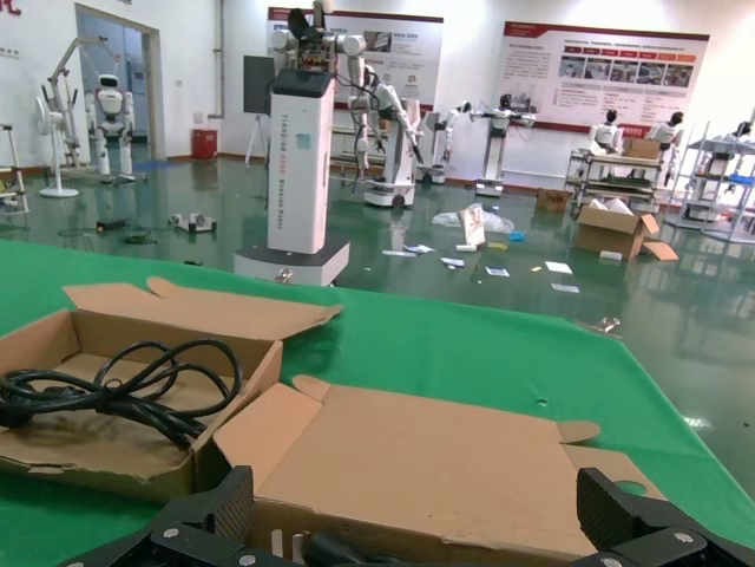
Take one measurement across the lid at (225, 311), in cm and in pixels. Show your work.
Actual size ≈ 30.6 cm
Endpoints: (65, 287), (318, 325)
Size in pixels = √((318 - 65)² + (325 - 287)²) = 256 px
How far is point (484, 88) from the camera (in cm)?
642.0
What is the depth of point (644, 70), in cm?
605.1
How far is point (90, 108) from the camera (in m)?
5.143
